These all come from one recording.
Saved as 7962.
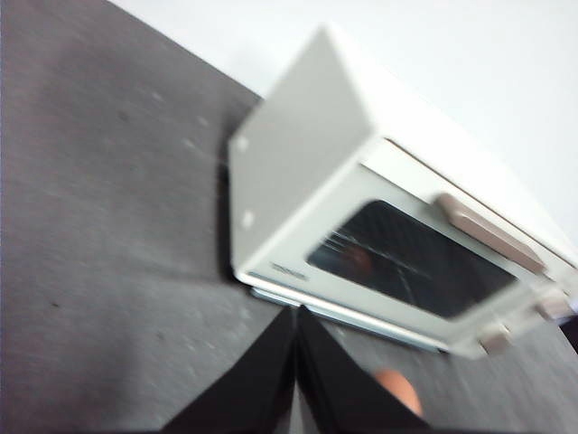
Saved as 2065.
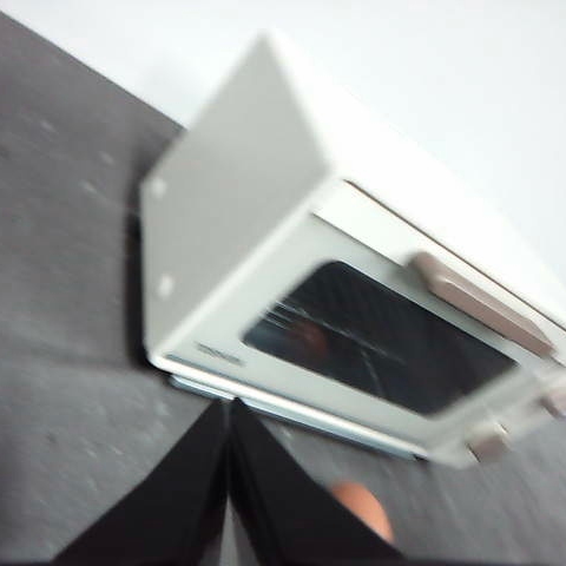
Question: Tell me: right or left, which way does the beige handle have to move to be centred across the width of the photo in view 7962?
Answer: left

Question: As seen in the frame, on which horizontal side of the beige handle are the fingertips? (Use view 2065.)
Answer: left

